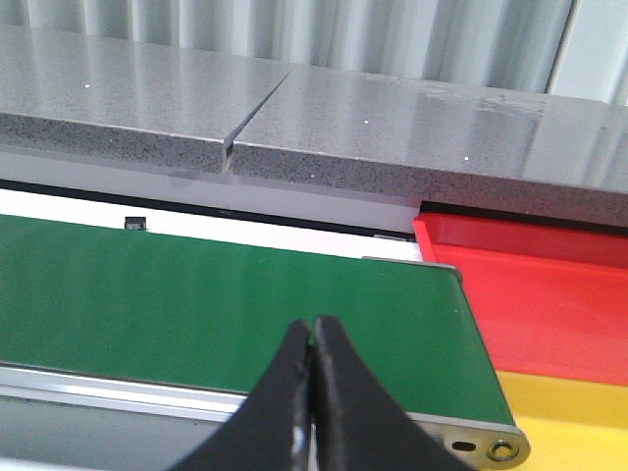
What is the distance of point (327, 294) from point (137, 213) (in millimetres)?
322

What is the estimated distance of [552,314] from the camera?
0.463 metres

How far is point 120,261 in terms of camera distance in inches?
13.47

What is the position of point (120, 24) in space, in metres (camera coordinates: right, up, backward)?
(-0.418, 0.438, -1.069)

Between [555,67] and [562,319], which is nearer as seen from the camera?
[562,319]

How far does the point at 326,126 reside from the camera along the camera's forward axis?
630 mm

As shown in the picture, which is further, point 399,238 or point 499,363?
point 399,238

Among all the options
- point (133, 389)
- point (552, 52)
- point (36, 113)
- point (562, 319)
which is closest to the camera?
point (133, 389)

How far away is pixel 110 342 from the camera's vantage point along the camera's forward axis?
0.270 meters

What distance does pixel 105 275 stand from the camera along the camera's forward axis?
32.6 centimetres

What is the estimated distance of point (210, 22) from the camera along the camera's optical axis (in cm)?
105.2

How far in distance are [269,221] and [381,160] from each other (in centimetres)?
15.5

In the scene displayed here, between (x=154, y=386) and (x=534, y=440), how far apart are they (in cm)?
24.8

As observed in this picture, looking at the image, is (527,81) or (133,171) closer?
(133,171)

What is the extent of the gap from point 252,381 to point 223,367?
0.019 metres

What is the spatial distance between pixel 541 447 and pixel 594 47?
3.019ft

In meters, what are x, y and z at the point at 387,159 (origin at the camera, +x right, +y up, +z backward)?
(0.084, 0.071, -0.531)

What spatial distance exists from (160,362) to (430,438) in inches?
8.71

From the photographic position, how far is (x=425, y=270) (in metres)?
0.374

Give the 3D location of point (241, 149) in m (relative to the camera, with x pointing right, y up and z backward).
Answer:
(-0.076, 0.082, -0.531)

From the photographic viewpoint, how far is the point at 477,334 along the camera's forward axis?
313 mm

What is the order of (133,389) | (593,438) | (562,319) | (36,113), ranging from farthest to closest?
(36,113), (562,319), (593,438), (133,389)

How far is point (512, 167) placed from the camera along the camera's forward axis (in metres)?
0.550
